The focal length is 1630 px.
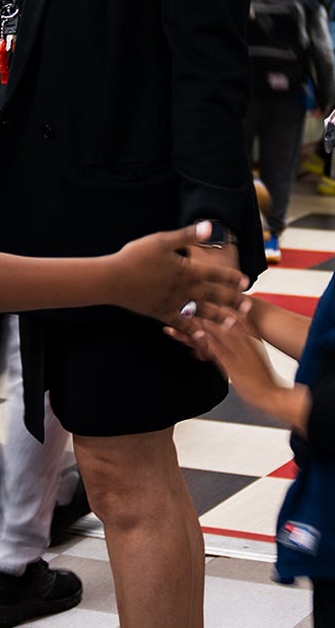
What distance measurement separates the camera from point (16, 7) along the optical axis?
2283 mm

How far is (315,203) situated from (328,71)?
4.00 ft

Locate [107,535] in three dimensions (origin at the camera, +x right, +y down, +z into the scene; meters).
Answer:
(-0.09, 0.31, 2.32)

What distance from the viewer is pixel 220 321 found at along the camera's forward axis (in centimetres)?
198

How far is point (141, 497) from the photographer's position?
2282mm

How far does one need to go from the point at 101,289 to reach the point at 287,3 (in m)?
5.73

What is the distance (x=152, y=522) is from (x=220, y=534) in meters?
1.40

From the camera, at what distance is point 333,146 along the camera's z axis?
2317mm

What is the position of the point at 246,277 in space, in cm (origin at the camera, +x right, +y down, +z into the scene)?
(10, -5, 213)

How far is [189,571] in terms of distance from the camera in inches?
91.3

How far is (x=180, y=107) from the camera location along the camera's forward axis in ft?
6.87

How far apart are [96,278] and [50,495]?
5.09 ft

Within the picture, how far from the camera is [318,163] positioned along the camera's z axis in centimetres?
921

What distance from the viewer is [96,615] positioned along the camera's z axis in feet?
10.6

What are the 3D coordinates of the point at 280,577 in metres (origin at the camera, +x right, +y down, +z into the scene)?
(0.14, 0.32, 2.04)

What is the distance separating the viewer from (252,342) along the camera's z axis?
1.95 metres
